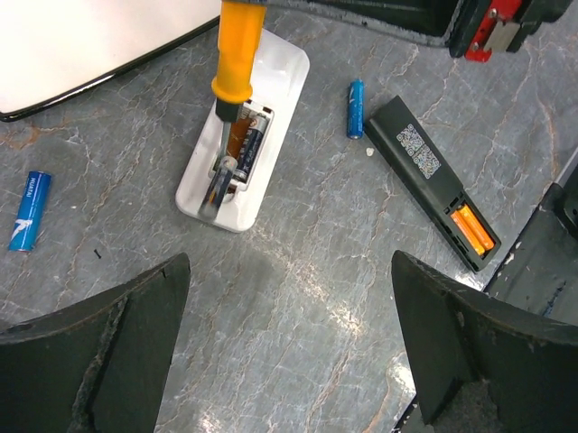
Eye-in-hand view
Which way is the orange-handled screwdriver located at (238, 54) from the fingertips, left or right, and how far?
[1] right: 0.8 inches
[2] left: 0.8 inches

2

4.2 inches forward along the gripper axis — would that still leave it short of the white remote control located at (271, 77)?
[1] No
[2] Yes

2

sideways offset the white remote control located at (271, 77) vs gripper
Report lengths in inches.

Left: 0.5 inches

Would the hand remain short of the orange-handled screwdriver located at (238, 54) following a 4 inches forward move along its axis?
[1] No
[2] Yes

1

Left or right: which way must the jaws travel to line up with the black remote located at (424, 162)?
[1] left
[2] right

2

how far sideways is the dark blue battery located at (251, 142) from the tool tip
[1] right: 0.9 inches
[2] left: 0.9 inches

2

